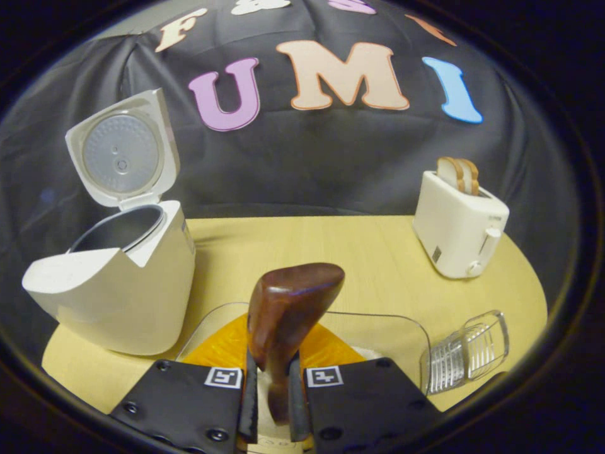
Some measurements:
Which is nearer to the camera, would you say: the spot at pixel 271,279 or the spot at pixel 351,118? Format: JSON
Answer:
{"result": "spot at pixel 271,279"}
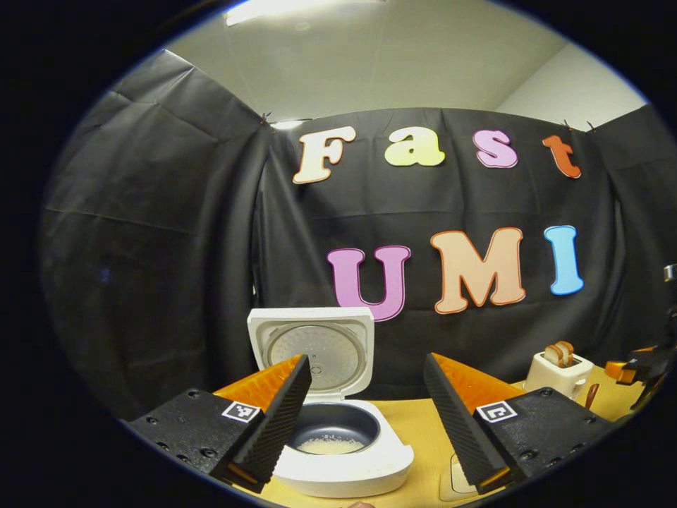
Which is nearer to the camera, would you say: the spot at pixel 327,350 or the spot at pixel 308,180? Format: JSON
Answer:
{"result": "spot at pixel 327,350"}
